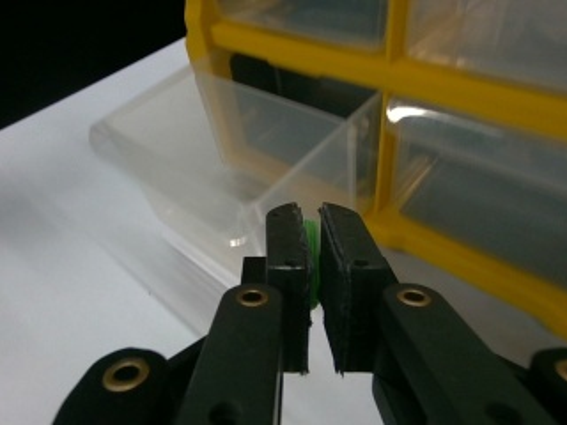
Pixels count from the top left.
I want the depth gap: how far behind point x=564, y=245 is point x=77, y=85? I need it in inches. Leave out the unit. 26.2
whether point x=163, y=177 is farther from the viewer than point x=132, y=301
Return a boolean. false
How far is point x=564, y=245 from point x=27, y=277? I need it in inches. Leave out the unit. 12.9
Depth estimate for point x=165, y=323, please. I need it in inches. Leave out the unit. 9.1
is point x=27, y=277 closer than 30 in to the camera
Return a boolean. true
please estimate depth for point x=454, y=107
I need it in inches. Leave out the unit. 6.2
